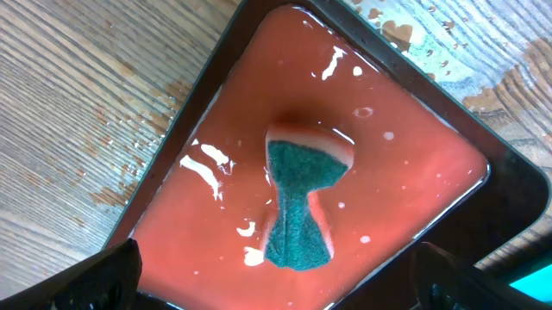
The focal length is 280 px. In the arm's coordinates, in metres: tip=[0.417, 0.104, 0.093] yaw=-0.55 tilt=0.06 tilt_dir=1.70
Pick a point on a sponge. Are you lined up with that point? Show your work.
Sponge: pixel (309, 154)
Going straight down, the gripper lands at: (280, 168)
Error right in the picture ≈ 0.015 m
Error up in the picture ≈ 0.009 m
Picture right, in the arm's axes = (cos(yaw), sin(yaw)) = (cos(-0.55), sin(-0.55)) = (0.853, -0.523)
Picture up, in the arm's axes = (-sin(yaw), cos(yaw)) = (0.523, 0.853)
Move = error right × picture right + error up × picture up = 0.015 × (0.853, -0.523) + 0.009 × (0.523, 0.853) = (0.018, 0.000) m
Goal = tip + move = (0.417, 0.104) + (0.018, 0.000) = (0.435, 0.104) m
Distance to move = √(0.018² + 0.000²) = 0.018 m
Lined up (within 0.02 m)? 0.018 < 0.02, so yes
